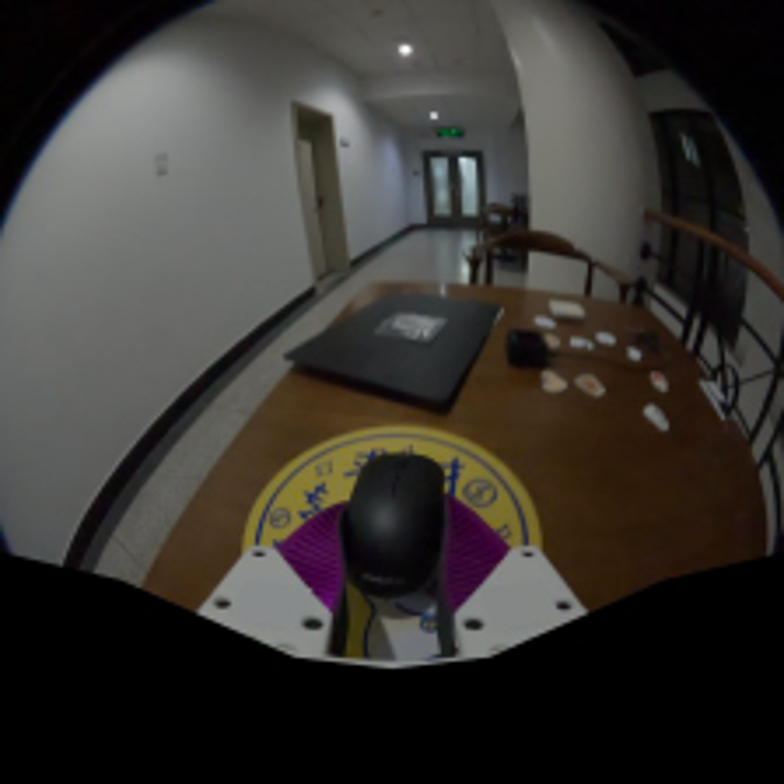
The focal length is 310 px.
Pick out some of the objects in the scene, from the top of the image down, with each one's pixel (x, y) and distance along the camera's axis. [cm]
- wooden chair: [523, 239]; 111.3 cm
- black laptop: [421, 348]; 39.5 cm
- small black box: [523, 348]; 35.3 cm
- yellow round mouse pad: [323, 477]; 24.7 cm

